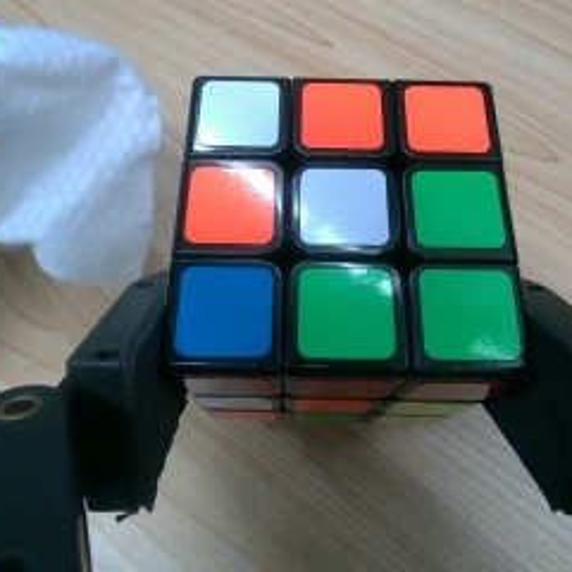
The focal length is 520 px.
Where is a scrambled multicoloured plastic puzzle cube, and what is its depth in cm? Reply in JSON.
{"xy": [346, 313], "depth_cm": 7.0}
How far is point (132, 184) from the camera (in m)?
0.123
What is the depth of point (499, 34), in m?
0.211
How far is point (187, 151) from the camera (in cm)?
8.1
